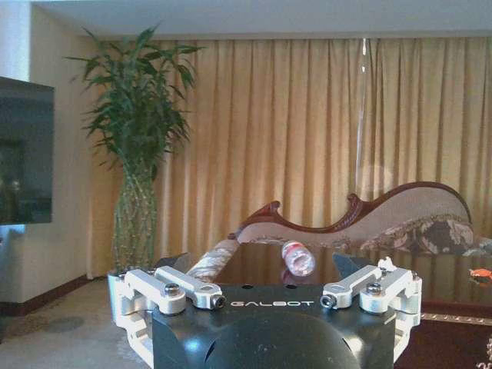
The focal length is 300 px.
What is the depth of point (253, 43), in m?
2.779
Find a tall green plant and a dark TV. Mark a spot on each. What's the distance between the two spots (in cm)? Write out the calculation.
Tall green plant: pixel (137, 118), depth ≈ 208.7 cm
Dark TV: pixel (26, 103), depth ≈ 197.7 cm
Difference in the image plane ≈ 70.1 cm
Depth difference = 208.7 − 197.7 = 11.0 cm
Distance = √(difference in the image plane² + depth difference²) = √(70.1² + 11.0²) = 71.0 cm
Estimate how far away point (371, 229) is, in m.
2.103
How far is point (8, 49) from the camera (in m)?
2.175
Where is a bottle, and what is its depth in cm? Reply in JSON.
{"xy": [300, 260], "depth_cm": 71.1}
